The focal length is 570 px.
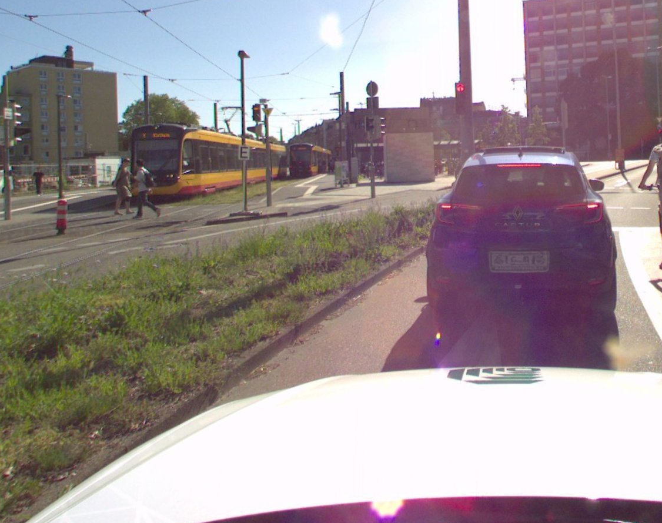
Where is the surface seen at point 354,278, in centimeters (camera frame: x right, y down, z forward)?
(32, 19, 669)

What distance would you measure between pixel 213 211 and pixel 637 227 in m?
14.4

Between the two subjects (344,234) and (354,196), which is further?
(354,196)

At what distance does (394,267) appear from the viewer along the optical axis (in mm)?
7669

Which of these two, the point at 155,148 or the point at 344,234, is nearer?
the point at 344,234

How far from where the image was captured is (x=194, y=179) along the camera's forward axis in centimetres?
2816

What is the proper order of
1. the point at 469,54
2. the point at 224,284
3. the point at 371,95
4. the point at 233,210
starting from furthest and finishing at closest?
the point at 371,95 → the point at 233,210 → the point at 469,54 → the point at 224,284

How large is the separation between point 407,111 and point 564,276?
66.4 meters

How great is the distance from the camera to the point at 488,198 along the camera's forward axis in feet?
16.3

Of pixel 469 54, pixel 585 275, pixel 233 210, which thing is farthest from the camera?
pixel 233 210

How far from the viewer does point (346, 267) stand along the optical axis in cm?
737

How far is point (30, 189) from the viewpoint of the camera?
47.5 m

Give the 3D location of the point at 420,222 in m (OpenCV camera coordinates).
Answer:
(1.69, -0.68, 10.68)

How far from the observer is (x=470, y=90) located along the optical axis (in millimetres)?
13612

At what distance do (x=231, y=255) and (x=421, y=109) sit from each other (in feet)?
208

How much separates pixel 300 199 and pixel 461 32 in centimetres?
1125

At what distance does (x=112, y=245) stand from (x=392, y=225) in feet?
21.1

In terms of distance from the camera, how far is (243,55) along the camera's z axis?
16.8 metres

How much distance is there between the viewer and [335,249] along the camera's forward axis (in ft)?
27.4

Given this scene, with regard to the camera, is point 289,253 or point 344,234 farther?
point 344,234

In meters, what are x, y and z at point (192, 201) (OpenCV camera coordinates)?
(-5.54, -2.64, 26.81)

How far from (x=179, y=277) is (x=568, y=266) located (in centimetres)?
400

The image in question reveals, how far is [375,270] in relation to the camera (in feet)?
23.8
